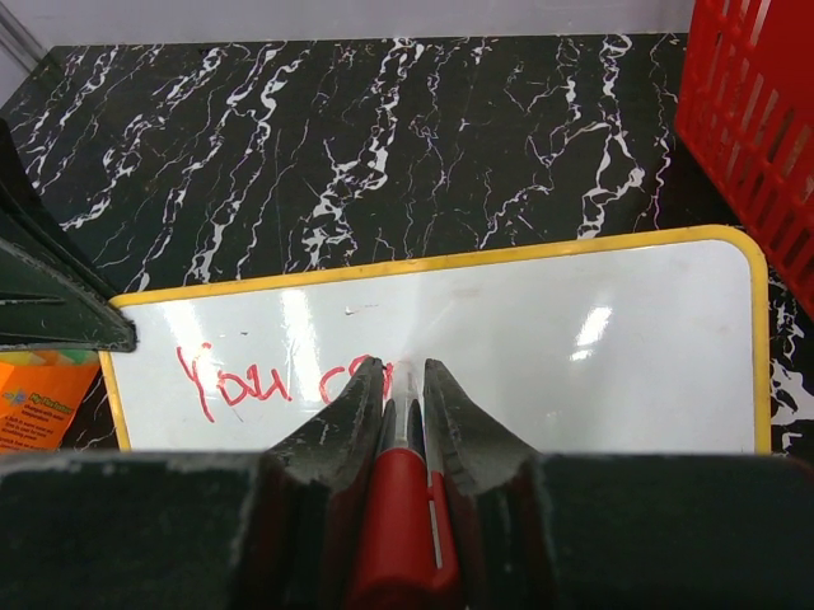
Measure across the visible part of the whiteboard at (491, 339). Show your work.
Actual span ≈ 27.5 cm
Edges: (139, 339), (767, 339)
Span in pixels = 767 − 139 = 628 px
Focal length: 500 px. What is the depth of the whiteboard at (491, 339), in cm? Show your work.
Depth = focal length × actual span ÷ span in pixels = 500 × 27.5 ÷ 628 = 21.9 cm
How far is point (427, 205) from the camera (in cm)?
42.2
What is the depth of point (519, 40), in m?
0.503
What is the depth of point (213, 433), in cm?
23.8
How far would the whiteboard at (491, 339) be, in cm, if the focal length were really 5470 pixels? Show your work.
Depth = focal length × actual span ÷ span in pixels = 5470 × 27.5 ÷ 628 = 239.5 cm
